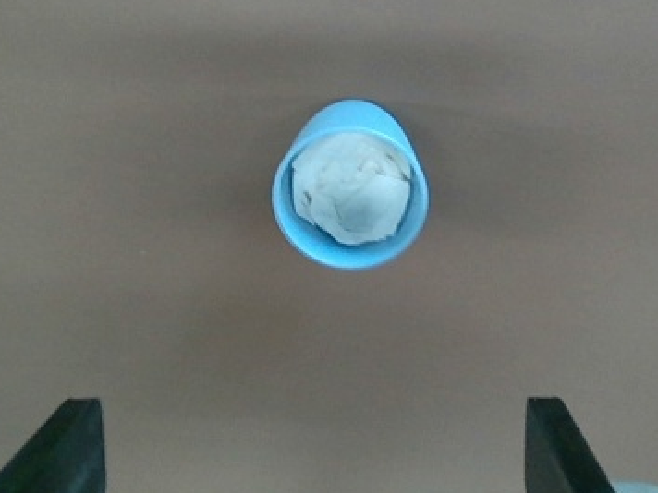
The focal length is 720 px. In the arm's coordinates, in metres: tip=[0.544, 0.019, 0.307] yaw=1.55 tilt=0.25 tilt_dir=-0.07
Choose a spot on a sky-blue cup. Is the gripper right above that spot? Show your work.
Sky-blue cup: at (350, 115)
Going straight down, the gripper lands at: (346, 121)
Error right in the picture ≈ 0.001 m
Error up in the picture ≈ -0.004 m
Picture right, in the arm's axes = (cos(yaw), sin(yaw)) = (cos(1.55), sin(1.55)) = (0.021, 1.000)
Picture up, in the arm's axes = (-sin(yaw), cos(yaw)) = (-1.000, 0.021)
Move = error right × picture right + error up × picture up = 0.001 × (0.021, 1.000) + (-0.004) × (-1.000, 0.021) = (0.004, 0.001) m
Target = tip + move = (0.544, 0.019) + (0.004, 0.001) = (0.548, 0.020) m
Length of the move = √(0.004² + 0.001²) = 0.004 m
Lined up (within 0.02 m)? 0.004 < 0.02, so yes
